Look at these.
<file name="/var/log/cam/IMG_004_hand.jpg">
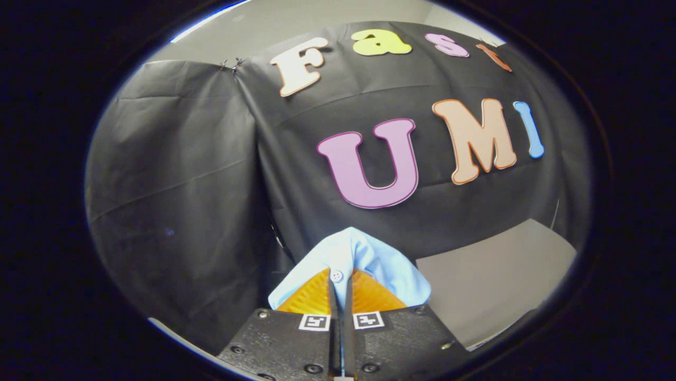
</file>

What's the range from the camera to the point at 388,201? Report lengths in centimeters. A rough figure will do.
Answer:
Roughly 55cm
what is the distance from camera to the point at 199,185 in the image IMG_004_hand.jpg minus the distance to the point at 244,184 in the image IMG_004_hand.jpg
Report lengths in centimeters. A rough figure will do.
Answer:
Roughly -12cm
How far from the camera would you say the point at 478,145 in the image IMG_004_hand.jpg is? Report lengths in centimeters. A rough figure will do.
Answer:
Roughly 40cm
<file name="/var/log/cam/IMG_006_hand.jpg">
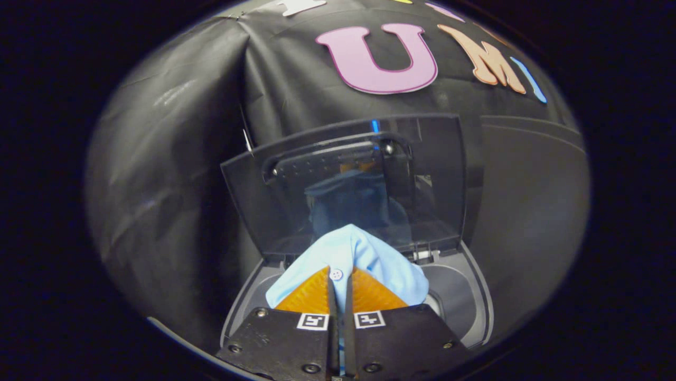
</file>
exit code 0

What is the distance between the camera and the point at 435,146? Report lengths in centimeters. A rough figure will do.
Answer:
Roughly 17cm
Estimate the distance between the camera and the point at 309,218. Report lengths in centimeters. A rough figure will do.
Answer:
Roughly 23cm
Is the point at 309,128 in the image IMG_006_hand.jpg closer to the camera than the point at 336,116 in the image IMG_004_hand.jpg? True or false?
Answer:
True
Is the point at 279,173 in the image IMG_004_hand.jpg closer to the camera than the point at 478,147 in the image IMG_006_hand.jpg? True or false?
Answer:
False
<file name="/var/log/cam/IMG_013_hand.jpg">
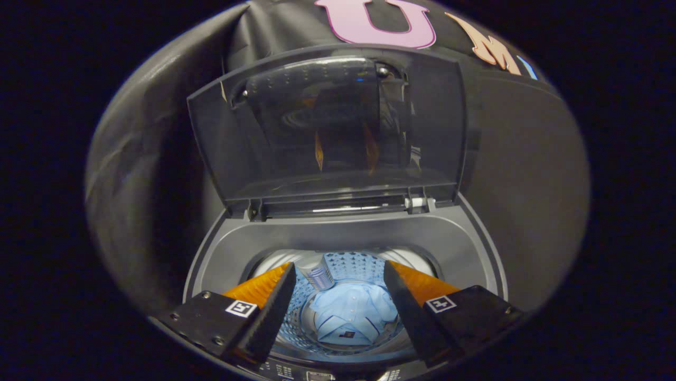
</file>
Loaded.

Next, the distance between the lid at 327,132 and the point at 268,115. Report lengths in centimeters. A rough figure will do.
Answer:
Roughly 7cm
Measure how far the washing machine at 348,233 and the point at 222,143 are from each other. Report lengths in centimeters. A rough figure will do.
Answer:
Roughly 20cm
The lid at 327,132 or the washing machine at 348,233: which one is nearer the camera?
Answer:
The lid
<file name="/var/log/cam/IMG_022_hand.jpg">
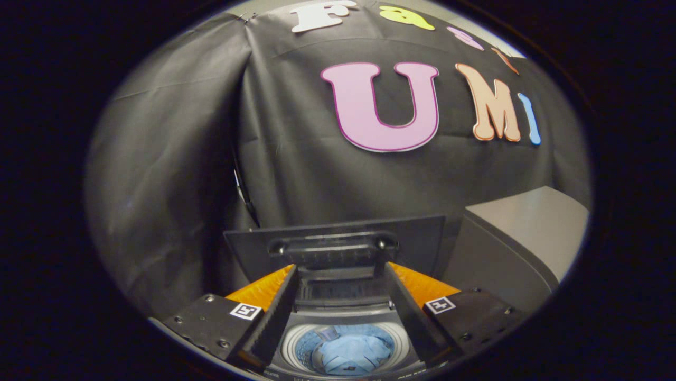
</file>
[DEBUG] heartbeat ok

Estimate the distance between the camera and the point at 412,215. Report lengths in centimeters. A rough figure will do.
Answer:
Roughly 48cm
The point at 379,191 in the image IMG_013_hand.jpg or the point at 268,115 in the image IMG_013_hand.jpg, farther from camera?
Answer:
The point at 379,191 in the image IMG_013_hand.jpg
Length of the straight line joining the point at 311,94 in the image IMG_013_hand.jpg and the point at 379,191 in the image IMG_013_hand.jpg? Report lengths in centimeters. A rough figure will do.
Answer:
Roughly 14cm
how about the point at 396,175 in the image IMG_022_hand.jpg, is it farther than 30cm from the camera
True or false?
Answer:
True
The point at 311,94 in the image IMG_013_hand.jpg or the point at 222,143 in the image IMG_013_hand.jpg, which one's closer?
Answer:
The point at 311,94 in the image IMG_013_hand.jpg
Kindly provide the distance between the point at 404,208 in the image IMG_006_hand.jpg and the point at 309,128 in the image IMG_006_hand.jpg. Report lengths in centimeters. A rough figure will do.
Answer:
Roughly 35cm
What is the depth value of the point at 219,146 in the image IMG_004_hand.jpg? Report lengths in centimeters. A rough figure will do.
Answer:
Roughly 45cm
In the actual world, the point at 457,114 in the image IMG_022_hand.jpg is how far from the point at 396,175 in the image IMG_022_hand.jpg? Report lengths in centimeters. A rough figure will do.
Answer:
Roughly 28cm
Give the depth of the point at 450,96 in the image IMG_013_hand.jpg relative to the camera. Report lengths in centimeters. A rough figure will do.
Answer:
Roughly 13cm
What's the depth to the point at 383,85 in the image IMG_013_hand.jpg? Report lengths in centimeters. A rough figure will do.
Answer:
Roughly 13cm
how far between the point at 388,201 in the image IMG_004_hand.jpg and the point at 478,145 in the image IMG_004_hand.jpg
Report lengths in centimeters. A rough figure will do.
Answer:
Roughly 38cm
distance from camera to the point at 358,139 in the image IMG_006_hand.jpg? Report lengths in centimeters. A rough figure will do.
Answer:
Roughly 18cm
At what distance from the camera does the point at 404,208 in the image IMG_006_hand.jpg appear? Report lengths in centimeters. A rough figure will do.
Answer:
Roughly 21cm
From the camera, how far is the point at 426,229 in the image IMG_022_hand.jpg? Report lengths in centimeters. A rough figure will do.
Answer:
Roughly 22cm
